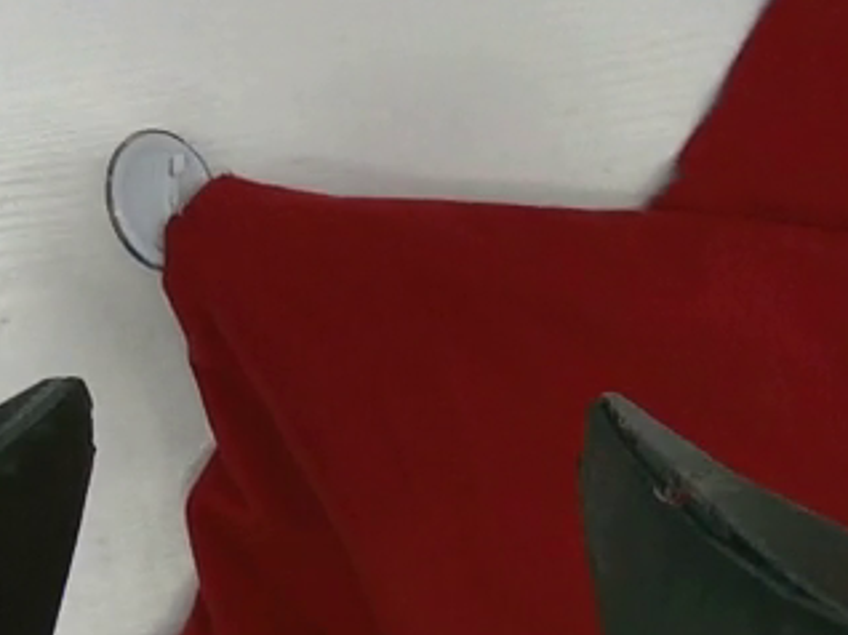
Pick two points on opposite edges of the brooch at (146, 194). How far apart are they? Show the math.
Real size ≈ 4.0 cm
Endpoints: (121, 241), (178, 136)
Size in the image = √((178 − 121)² + (241 − 136)²) = 119 px
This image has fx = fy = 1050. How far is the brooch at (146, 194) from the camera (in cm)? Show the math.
Distance from the camera = focal length × real size / size in the image = 1050 × 4.0 / 119 = 35.3 cm
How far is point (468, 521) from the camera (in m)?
0.384
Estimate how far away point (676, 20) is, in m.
0.391
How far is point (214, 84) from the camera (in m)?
0.354
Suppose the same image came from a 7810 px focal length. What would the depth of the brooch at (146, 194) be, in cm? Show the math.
Distance from the camera = focal length × real size / size in the image = 7810 × 4.0 / 119 = 262.5 cm
